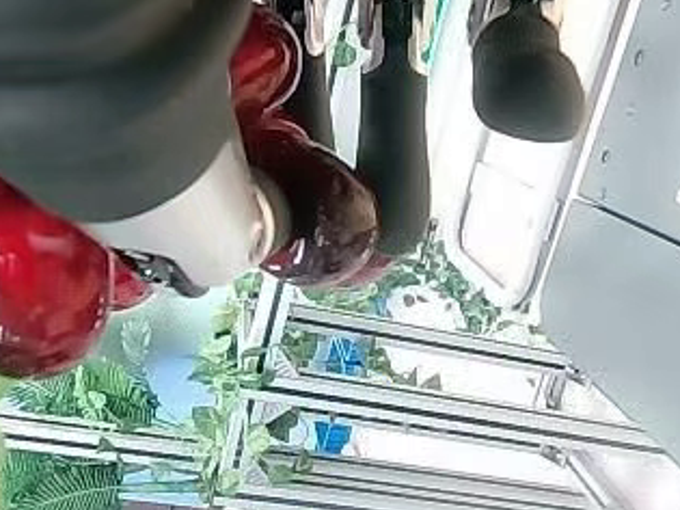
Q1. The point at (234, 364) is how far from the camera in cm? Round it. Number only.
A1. 94

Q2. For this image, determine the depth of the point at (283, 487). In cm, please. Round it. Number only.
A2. 97

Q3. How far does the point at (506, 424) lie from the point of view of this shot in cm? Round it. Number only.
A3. 107

